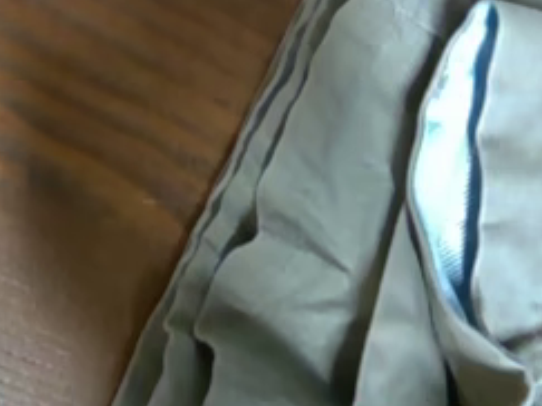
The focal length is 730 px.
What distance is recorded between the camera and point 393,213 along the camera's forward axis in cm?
25.0

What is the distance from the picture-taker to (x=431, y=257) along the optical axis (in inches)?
9.24

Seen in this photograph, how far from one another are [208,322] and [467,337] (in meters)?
0.082

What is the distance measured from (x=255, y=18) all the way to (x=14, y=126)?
8.5 centimetres

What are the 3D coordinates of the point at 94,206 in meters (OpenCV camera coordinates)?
(-0.054, 0.001, 0.216)

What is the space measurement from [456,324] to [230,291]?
2.83 inches

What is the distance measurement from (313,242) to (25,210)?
92 millimetres

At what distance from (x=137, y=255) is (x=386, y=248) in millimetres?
85

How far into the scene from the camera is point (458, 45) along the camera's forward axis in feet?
0.759

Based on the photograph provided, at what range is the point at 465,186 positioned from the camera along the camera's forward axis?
0.780ft

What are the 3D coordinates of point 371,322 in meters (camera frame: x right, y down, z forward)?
(0.032, 0.038, 0.237)

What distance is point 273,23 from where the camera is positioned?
239mm

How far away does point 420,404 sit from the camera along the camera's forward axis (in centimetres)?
23.5

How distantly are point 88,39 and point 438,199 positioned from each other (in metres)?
0.120

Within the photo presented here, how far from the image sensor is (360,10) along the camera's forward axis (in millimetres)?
251

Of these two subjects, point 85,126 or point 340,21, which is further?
point 340,21

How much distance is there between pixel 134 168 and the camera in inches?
8.70

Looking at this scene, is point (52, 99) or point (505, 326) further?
point (505, 326)

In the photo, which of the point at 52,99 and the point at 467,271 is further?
the point at 467,271

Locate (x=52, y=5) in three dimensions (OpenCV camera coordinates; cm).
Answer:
(-6.7, -6.0, 21.5)

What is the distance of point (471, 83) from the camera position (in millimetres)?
236
